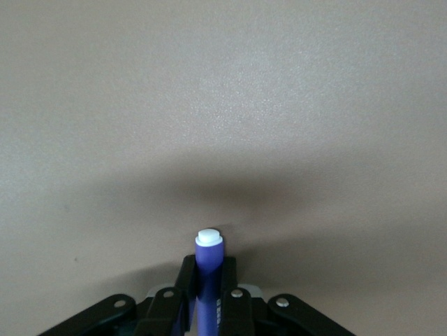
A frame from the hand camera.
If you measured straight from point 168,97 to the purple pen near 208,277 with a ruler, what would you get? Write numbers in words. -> ten centimetres
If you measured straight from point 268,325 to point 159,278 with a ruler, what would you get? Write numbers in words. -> seven centimetres
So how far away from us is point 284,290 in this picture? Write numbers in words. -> fifteen centimetres
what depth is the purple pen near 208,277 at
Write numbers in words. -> fifteen centimetres
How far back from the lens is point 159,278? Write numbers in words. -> fifteen centimetres
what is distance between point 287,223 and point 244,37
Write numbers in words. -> ten centimetres
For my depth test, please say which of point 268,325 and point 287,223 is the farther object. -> point 287,223
